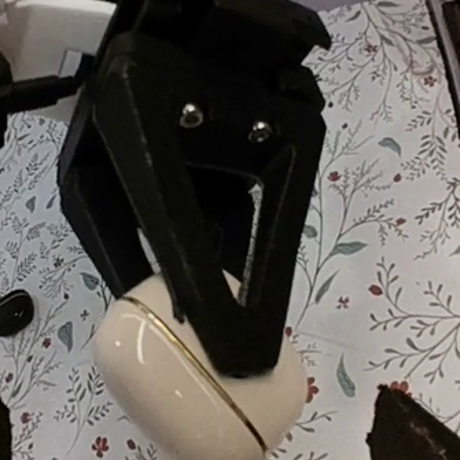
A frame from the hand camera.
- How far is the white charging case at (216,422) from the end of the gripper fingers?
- 0.6 cm
